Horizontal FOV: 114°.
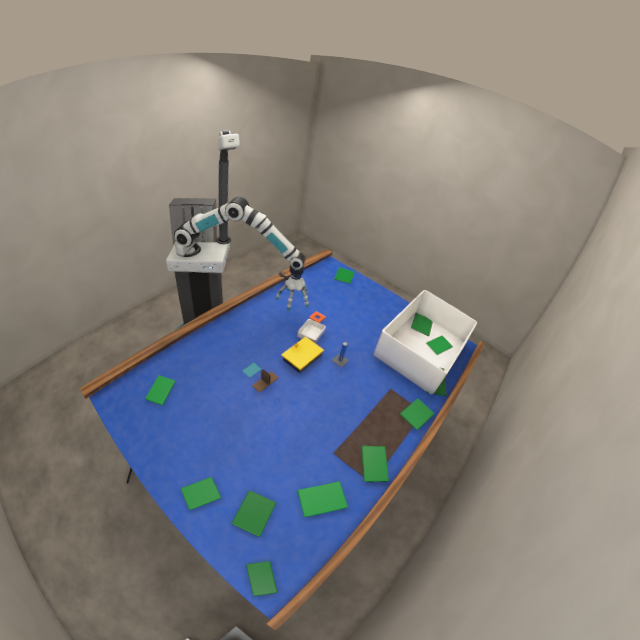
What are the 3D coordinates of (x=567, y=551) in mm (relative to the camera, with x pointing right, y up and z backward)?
(617, -577, -475)

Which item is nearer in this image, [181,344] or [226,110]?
[181,344]

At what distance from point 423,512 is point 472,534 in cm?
75.8

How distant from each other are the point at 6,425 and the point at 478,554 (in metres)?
3.17

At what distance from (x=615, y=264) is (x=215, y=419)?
85.84 inches

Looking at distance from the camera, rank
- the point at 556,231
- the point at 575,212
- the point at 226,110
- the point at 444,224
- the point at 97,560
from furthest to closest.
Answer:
1. the point at 444,224
2. the point at 226,110
3. the point at 556,231
4. the point at 575,212
5. the point at 97,560

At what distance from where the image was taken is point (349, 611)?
1270mm

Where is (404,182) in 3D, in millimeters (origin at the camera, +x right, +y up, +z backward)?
(837, 1362, -2898)

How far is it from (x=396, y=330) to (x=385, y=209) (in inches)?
71.39

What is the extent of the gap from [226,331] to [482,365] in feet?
7.95

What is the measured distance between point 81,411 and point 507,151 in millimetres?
3972

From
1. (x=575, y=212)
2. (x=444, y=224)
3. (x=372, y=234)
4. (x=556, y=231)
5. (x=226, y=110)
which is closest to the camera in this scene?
(x=575, y=212)

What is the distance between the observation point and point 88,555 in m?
1.19

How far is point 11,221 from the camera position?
139.0cm

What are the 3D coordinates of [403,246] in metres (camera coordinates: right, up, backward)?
(0.889, 0.782, -3.271)

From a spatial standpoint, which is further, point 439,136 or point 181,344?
point 439,136

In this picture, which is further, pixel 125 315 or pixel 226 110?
pixel 125 315

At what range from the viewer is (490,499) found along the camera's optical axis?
3.941 ft

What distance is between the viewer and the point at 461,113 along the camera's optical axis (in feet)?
7.17

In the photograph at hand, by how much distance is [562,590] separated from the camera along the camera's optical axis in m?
0.38

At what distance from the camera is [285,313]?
74.33 inches

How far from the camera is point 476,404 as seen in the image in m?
2.49

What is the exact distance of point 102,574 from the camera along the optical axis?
1133mm
